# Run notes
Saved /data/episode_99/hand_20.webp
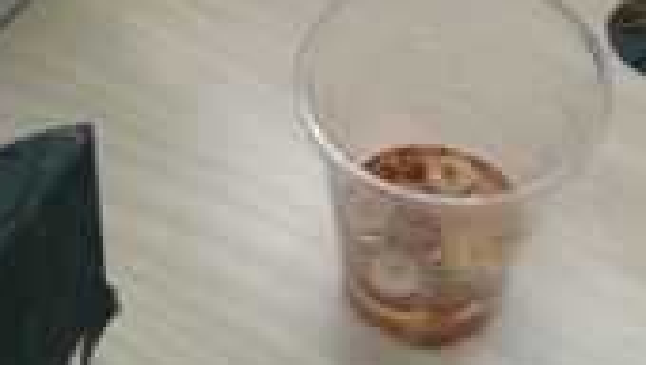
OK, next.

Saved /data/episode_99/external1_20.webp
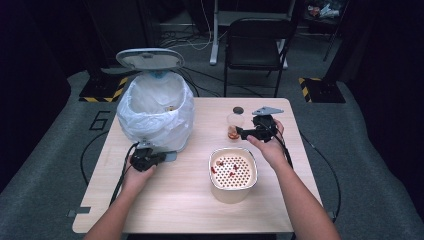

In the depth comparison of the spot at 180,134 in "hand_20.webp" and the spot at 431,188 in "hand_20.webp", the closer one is the spot at 431,188 in "hand_20.webp".
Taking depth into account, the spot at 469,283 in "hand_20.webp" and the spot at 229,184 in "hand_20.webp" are 0.10 meters apart.
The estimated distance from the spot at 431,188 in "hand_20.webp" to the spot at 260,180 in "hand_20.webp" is 0.06 meters.
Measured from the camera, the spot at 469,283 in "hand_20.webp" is 0.21 meters away.
